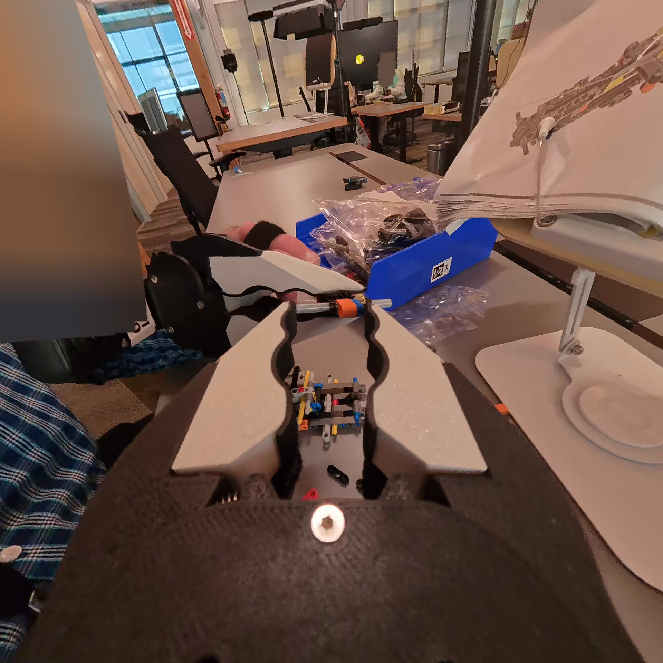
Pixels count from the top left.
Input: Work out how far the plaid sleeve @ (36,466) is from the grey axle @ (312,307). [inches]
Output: 10.4
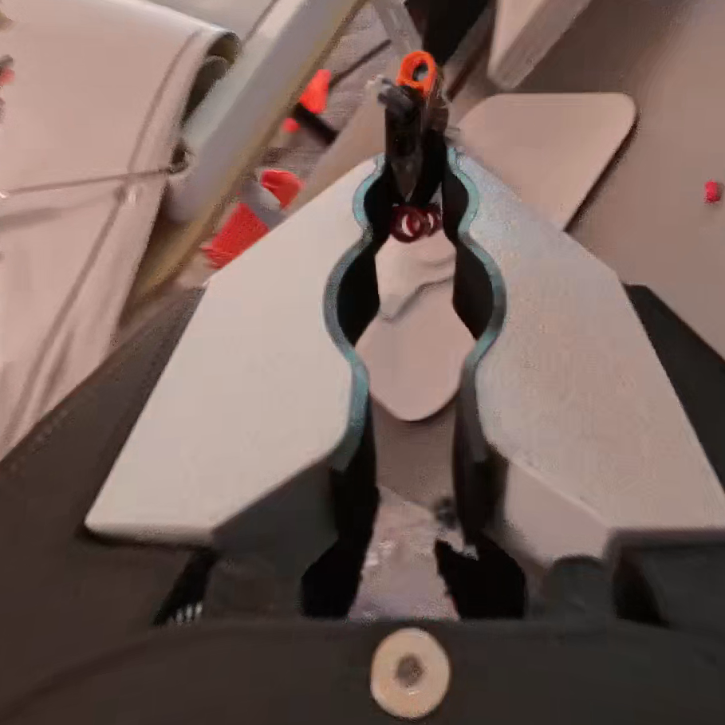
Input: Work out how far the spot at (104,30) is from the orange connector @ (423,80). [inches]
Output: 7.3
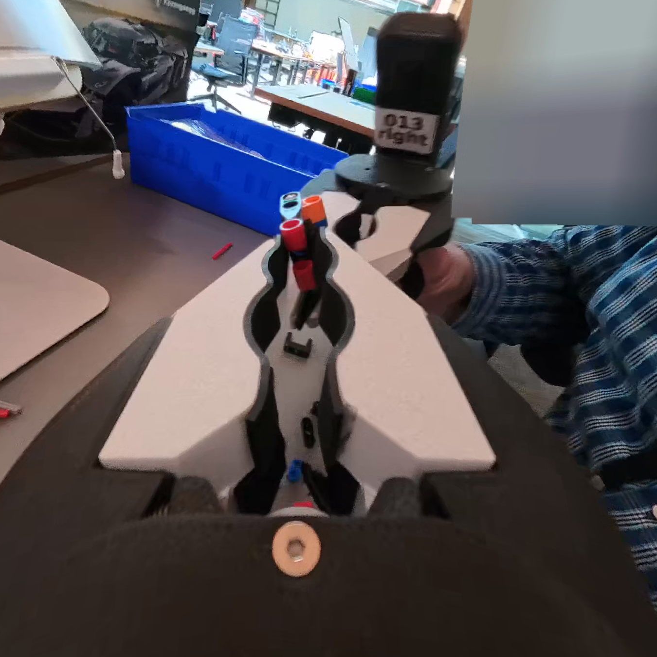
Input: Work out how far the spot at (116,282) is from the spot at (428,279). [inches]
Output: 11.0
